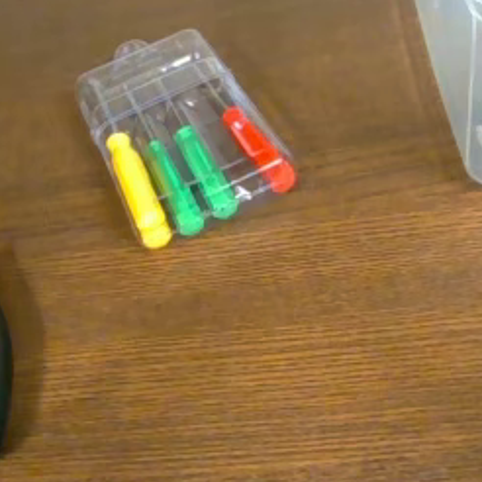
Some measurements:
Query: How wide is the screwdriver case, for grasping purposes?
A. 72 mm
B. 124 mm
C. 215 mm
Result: A. 72 mm
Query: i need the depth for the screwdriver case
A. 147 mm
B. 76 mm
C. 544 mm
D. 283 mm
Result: D. 283 mm
